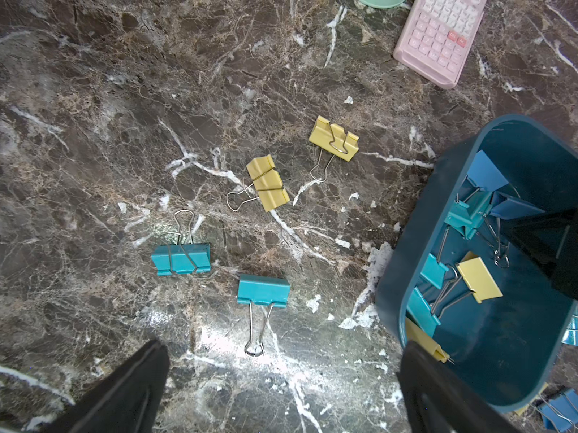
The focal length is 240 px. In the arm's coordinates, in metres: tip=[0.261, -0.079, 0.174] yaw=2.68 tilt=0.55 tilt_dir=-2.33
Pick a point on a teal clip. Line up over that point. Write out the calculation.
Teal clip: pixel (264, 291)
Going straight down, the gripper lands at: (255, 279)
Error right in the image ~ 0.009 m
Error up in the image ~ -0.011 m
Image right, in the arm's axes = (cos(yaw), sin(yaw)) = (cos(2.68), sin(2.68)) = (-0.895, 0.445)
Image up, in the arm's axes = (-sin(yaw), cos(yaw)) = (-0.445, -0.895)
Move = error right * image right + error up * image up = 0.009 * (-0.895, 0.445) + (-0.011) * (-0.445, -0.895) = (-0.003, 0.014) m
New position = tip + move = (0.261, -0.079) + (-0.003, 0.014) = (0.258, -0.065) m
Distance to move = sqrt((-0.003)**2 + 0.014**2) = 0.014 m
Lined up already (within 0.02 m)? 0.014 < 0.02, so yes
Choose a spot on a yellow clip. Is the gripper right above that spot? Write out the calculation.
Yellow clip: pixel (344, 148)
Going straight down, the gripper lands at: (255, 279)
Error right in the image ~ 0.082 m
Error up in the image ~ 0.118 m
Image right, in the arm's axes = (cos(yaw), sin(yaw)) = (cos(2.68), sin(2.68)) = (-0.895, 0.445)
Image up, in the arm's axes = (-sin(yaw), cos(yaw)) = (-0.445, -0.895)
Move = error right * image right + error up * image up = 0.082 * (-0.895, 0.445) + 0.118 * (-0.445, -0.895) = (-0.126, -0.069) m
New position = tip + move = (0.261, -0.079) + (-0.126, -0.069) = (0.135, -0.148) m
Distance to move = sqrt((-0.126)**2 + (-0.069)**2) = 0.144 m
Lined up (within 0.02 m)? 0.144 >= 0.02, so no
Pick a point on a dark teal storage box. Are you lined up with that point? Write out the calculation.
Dark teal storage box: pixel (500, 337)
Going straight down, the gripper lands at: (255, 279)
Error right in the image ~ 0.258 m
Error up in the image ~ -0.064 m
Image right, in the arm's axes = (cos(yaw), sin(yaw)) = (cos(2.68), sin(2.68)) = (-0.895, 0.445)
Image up, in the arm's axes = (-sin(yaw), cos(yaw)) = (-0.445, -0.895)
Move = error right * image right + error up * image up = 0.258 * (-0.895, 0.445) + (-0.064) * (-0.445, -0.895) = (-0.202, 0.172) m
New position = tip + move = (0.261, -0.079) + (-0.202, 0.172) = (0.059, 0.093) m
Distance to move = sqrt((-0.202)**2 + 0.172**2) = 0.265 m
Lined up (within 0.02 m)? 0.265 >= 0.02, so no
